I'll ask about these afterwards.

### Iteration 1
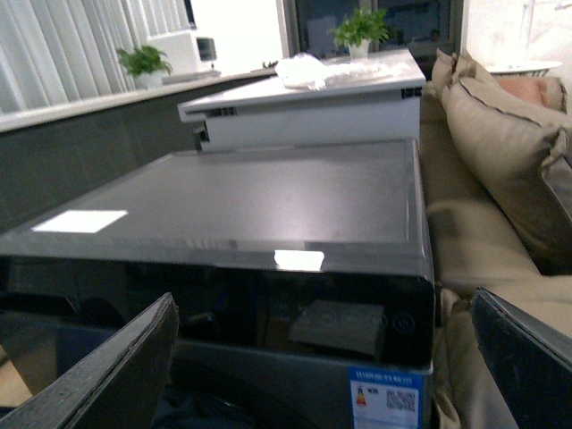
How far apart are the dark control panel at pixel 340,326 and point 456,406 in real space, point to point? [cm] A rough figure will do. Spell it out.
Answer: Eighteen centimetres.
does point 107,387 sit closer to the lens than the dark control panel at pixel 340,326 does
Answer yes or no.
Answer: Yes.
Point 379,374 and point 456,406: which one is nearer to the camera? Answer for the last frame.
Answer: Point 379,374.

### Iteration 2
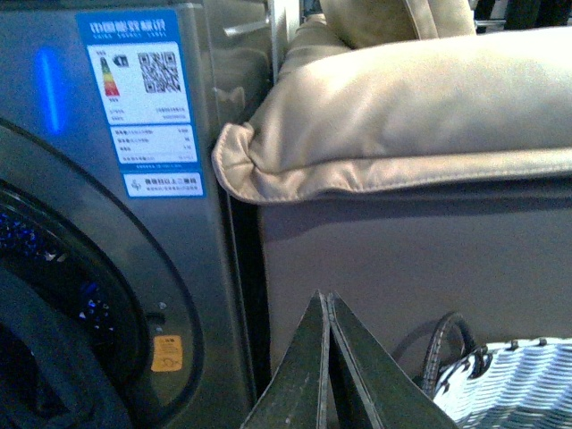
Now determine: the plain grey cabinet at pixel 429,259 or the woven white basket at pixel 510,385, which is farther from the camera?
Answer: The woven white basket.
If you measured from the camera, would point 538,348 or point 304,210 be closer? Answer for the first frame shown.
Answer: Point 538,348.
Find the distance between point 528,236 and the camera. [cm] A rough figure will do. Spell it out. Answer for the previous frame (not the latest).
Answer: Sixty-one centimetres.
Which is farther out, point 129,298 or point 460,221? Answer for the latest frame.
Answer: Point 129,298.
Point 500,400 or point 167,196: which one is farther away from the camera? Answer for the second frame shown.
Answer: Point 500,400.
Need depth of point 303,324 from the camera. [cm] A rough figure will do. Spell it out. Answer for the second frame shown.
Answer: Eight centimetres.
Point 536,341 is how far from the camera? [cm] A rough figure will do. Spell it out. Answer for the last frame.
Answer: Thirty-nine centimetres.
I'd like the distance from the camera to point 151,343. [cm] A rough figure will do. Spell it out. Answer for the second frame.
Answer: Forty-one centimetres.
